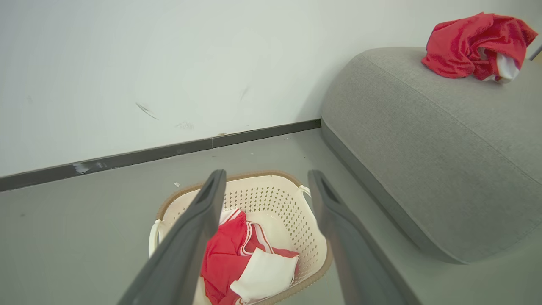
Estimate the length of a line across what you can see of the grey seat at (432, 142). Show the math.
Physical size: about 42.5 cm
Endpoints: (432, 71), (432, 254)
Size in the image = 254 - 71 = 183 px
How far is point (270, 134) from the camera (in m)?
0.772
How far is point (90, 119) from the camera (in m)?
0.478
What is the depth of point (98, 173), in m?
0.579
